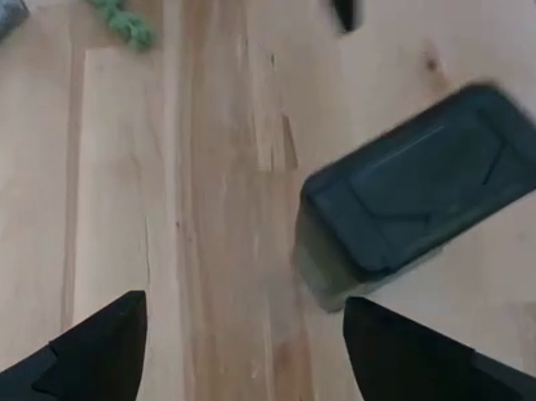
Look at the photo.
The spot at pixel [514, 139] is 3.2 in above the tabletop.
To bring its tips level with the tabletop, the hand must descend 2.9 in.
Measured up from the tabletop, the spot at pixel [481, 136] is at 3.2 in.
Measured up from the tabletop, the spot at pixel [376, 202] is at 3.2 in.
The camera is 7.2 in above the tabletop.
